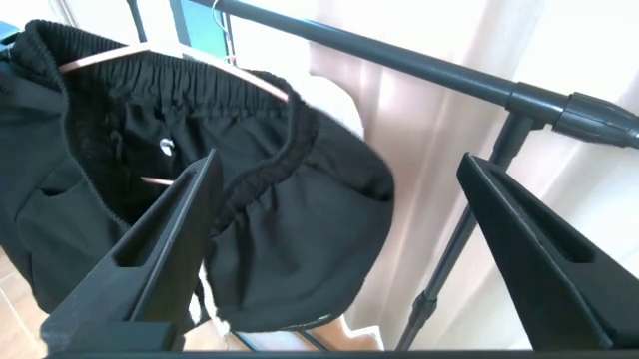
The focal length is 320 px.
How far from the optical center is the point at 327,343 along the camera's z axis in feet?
4.108

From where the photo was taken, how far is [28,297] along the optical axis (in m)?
1.265

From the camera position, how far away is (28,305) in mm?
1245

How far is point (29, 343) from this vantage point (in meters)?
1.144

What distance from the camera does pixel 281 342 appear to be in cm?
122.3

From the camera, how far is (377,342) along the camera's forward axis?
1.275 metres

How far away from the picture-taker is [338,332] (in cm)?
129.3

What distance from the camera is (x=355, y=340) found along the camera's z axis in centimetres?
127.5
